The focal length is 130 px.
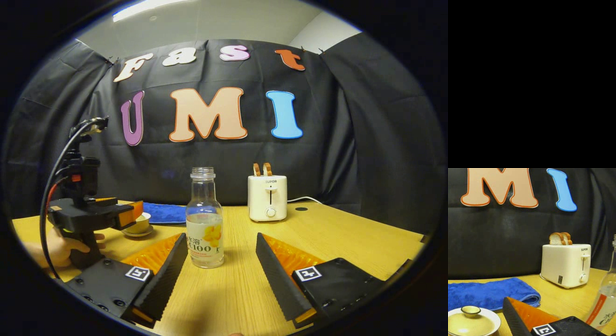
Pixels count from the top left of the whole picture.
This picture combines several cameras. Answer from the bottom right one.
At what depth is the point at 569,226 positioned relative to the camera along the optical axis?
67.5 cm

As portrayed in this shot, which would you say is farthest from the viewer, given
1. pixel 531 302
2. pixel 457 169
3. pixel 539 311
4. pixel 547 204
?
pixel 547 204

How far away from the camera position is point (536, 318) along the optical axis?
109mm

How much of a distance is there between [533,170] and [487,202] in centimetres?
34.9

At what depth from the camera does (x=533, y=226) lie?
1.861 feet

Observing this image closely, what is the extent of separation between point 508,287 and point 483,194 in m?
0.401

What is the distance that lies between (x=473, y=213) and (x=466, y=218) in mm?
36

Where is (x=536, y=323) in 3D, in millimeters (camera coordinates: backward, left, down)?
(-99, -13, 69)

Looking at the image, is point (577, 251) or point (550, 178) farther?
point (550, 178)

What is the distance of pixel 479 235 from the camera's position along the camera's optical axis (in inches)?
18.17

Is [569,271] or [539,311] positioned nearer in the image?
[539,311]

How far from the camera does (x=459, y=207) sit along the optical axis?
402 mm

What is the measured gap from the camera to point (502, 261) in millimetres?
533

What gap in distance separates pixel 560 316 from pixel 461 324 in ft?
0.706

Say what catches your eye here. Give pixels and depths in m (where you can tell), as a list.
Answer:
- bottle (612,285)
- pale yellow teacup (470,329): 0.121 m
- folded blue towel (475,292): 0.291 m

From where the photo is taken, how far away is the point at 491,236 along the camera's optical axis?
485mm

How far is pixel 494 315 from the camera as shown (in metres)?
0.170

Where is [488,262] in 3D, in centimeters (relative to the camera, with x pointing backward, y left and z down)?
(-50.5, 17.7, 4.9)
